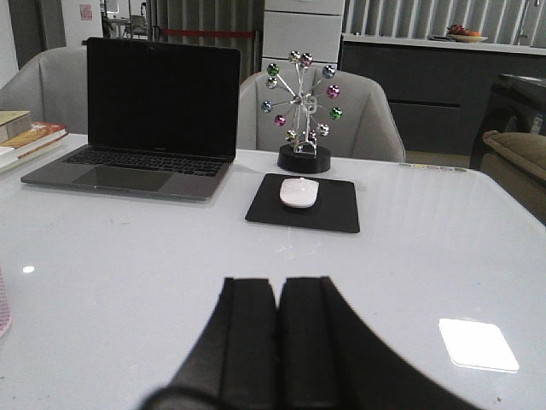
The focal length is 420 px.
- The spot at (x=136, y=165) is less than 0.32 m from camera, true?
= No.
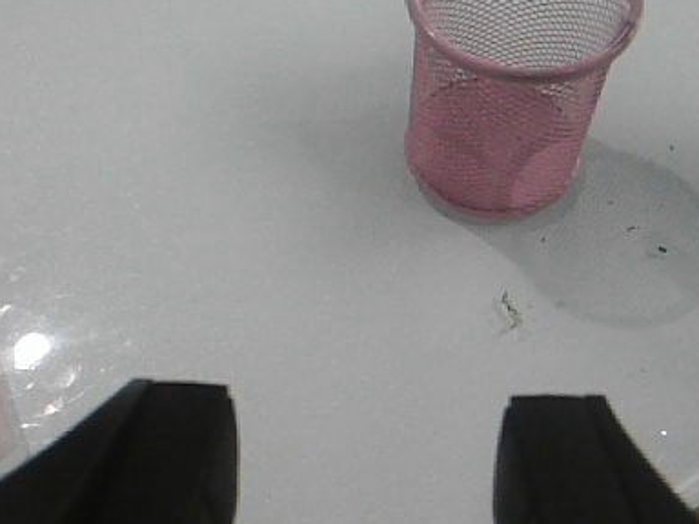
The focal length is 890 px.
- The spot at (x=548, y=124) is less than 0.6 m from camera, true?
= Yes.
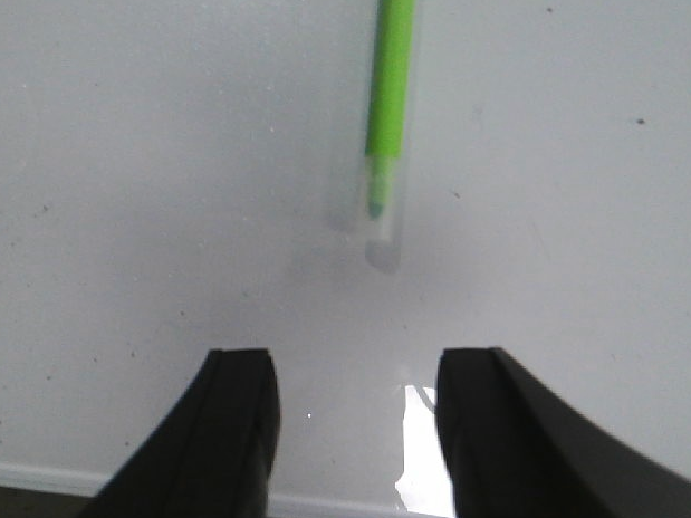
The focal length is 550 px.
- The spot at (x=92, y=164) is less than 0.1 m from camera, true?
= No.
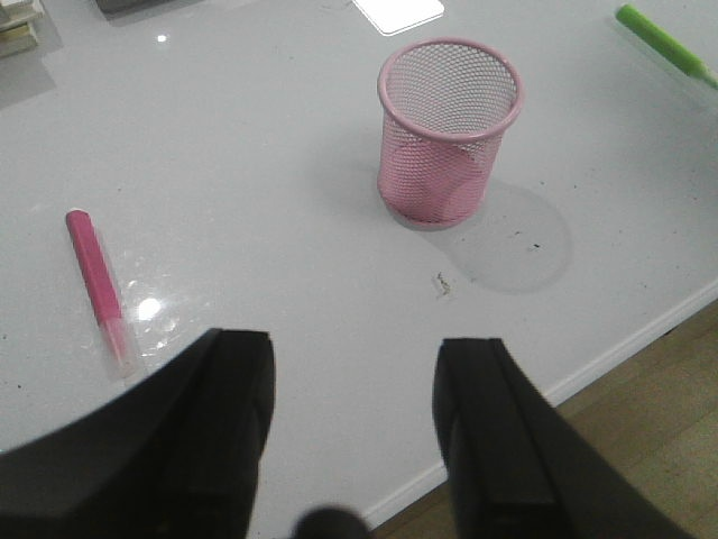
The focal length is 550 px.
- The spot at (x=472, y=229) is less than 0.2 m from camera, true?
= No.
